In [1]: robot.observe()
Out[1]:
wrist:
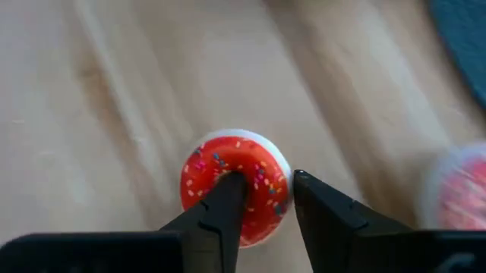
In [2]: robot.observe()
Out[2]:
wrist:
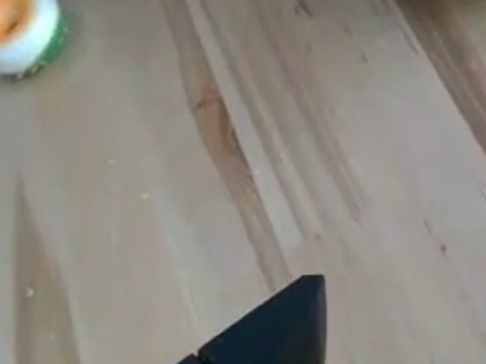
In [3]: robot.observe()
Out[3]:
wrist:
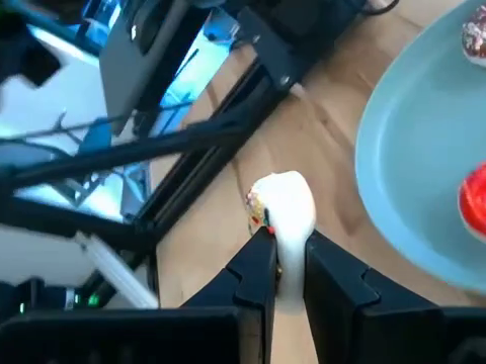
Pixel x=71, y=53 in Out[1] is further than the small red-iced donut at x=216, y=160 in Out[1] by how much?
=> by 32mm
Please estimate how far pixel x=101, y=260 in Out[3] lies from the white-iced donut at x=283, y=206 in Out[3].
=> approx 399mm
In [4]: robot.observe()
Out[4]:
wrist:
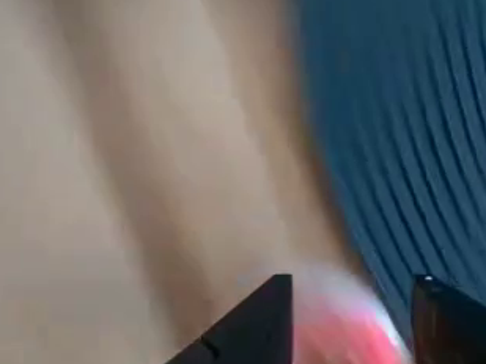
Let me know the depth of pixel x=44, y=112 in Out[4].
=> Maybe 153mm.
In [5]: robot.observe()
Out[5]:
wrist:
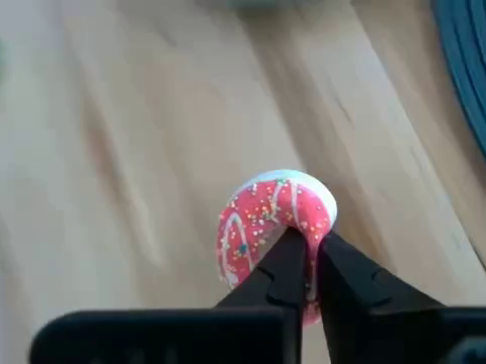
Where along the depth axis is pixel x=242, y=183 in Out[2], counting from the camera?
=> I'd estimate 263mm.
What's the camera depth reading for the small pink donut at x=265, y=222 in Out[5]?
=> Around 105mm.
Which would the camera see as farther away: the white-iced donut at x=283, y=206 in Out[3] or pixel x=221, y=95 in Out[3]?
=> It's pixel x=221, y=95 in Out[3].
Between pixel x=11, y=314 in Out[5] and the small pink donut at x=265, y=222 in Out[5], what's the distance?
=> Around 186mm.
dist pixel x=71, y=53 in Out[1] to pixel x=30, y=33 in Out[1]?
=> Just about 28mm.
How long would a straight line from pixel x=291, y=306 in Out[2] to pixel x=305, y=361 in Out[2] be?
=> Best guess: 8mm.
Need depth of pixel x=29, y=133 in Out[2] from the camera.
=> I'd say 327mm.
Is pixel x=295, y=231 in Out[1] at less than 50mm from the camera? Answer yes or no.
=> No
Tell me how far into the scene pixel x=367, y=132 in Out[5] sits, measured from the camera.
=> The camera is 119mm from pixel x=367, y=132 in Out[5].
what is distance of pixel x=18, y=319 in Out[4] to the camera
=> 157mm, roughly.
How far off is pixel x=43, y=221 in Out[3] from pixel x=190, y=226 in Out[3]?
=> Close to 177mm.
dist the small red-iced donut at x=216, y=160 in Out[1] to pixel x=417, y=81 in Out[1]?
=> approx 90mm
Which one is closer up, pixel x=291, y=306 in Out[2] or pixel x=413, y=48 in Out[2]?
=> It looks like pixel x=291, y=306 in Out[2] is nearer.
